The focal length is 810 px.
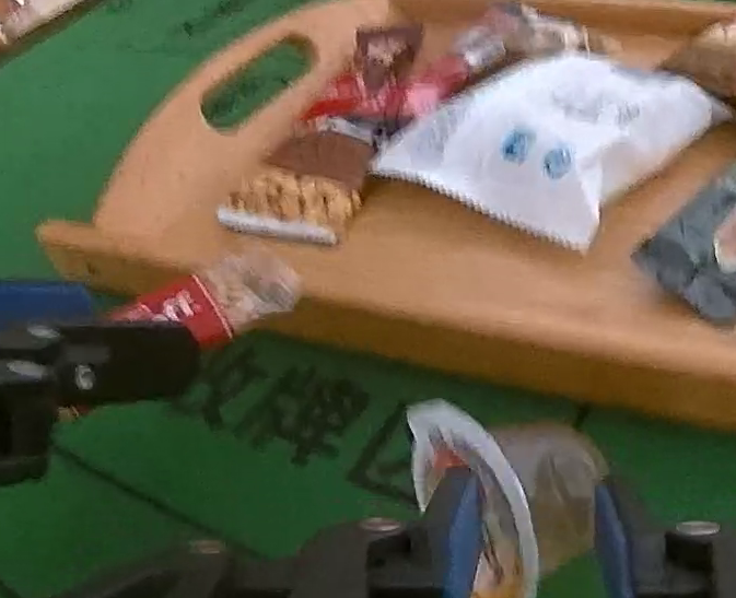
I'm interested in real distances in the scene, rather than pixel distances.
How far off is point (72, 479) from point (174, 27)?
42.0 centimetres

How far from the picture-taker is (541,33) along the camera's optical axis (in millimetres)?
339

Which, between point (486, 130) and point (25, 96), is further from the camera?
point (25, 96)

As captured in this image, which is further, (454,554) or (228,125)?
(228,125)

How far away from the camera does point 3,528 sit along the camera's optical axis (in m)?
0.237

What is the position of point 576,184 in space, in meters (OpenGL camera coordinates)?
(0.067, 0.037, -0.255)

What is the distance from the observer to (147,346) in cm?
18.0

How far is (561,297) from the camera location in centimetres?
25.0

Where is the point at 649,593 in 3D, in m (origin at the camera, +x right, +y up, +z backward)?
(0.032, -0.036, -0.089)

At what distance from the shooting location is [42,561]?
0.224 meters

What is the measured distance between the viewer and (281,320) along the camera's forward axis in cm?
26.7

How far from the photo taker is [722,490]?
19.2cm

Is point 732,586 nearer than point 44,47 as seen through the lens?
Yes

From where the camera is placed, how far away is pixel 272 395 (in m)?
0.257

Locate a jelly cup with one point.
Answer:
(514, 502)

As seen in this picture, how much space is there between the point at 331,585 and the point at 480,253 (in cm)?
20.1

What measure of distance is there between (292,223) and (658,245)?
0.439 feet

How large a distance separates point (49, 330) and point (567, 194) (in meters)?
0.168
